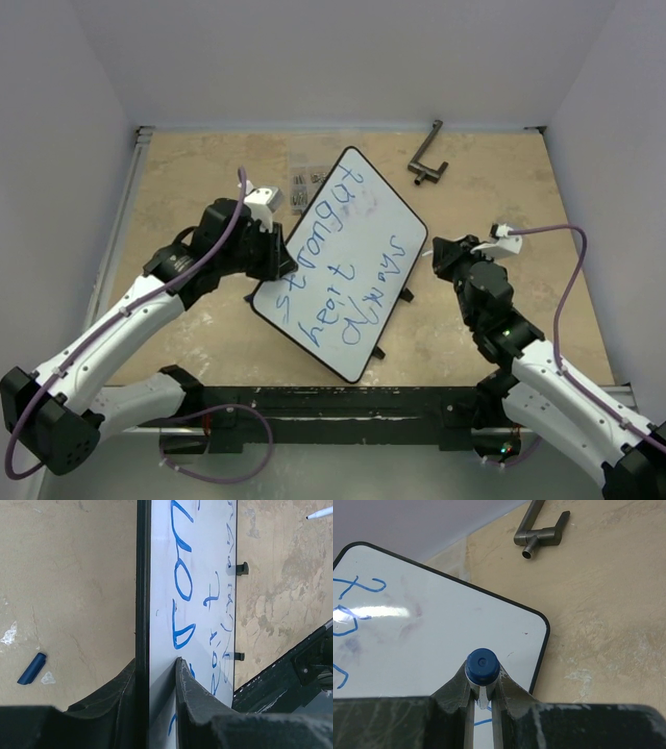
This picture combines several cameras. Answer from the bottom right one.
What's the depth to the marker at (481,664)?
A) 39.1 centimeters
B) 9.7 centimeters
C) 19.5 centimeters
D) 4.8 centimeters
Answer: B
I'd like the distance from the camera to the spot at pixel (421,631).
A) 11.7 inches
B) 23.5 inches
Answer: A
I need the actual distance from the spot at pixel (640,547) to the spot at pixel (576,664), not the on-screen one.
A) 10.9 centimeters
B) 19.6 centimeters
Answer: B
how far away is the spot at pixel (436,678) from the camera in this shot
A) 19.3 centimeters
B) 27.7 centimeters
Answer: B
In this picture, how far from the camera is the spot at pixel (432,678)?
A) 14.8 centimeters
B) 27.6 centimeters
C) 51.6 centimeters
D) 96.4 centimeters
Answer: B
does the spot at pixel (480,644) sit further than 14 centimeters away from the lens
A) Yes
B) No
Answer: A
